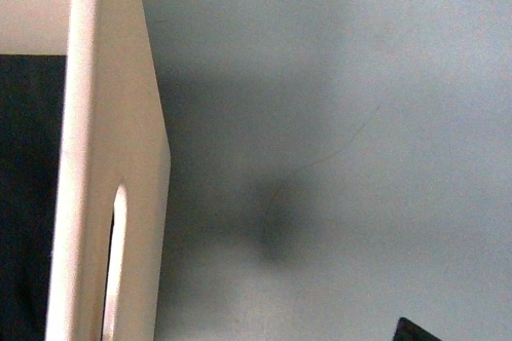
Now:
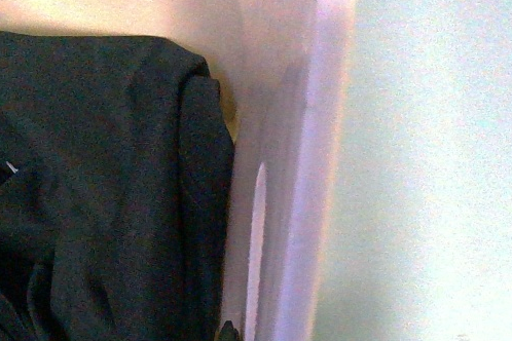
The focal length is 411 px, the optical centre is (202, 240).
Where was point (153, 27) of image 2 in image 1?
out of view
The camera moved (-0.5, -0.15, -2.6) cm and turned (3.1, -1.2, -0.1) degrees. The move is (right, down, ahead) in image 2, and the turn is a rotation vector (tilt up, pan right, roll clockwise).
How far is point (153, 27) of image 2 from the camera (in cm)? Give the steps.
Same point in image 1: out of view, so can't triangulate
Depth ≈ 16.8 cm
